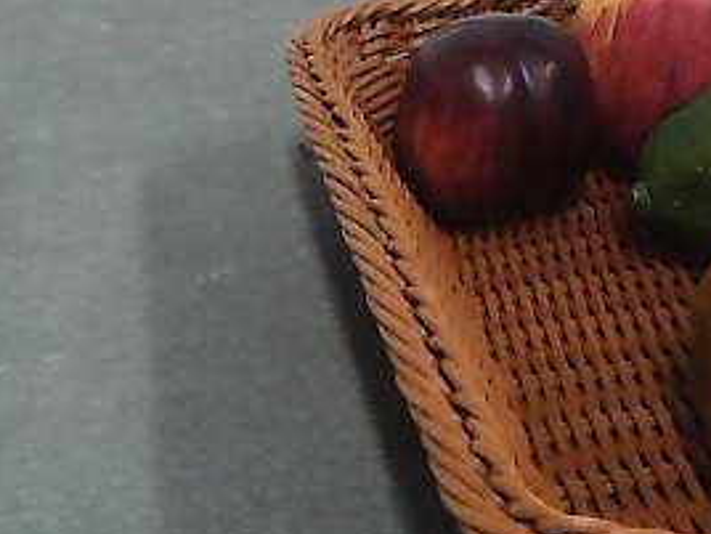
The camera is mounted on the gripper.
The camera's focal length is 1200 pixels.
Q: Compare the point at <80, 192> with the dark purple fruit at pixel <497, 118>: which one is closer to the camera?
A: The dark purple fruit at pixel <497, 118>
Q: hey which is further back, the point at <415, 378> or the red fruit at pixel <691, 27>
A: The red fruit at pixel <691, 27>
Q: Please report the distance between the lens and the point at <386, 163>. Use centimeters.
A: 37.3 centimeters
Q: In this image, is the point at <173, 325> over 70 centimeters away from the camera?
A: No
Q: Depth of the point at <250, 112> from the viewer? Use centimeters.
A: 51.6 centimeters
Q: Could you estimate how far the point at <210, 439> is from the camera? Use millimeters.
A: 325 millimeters
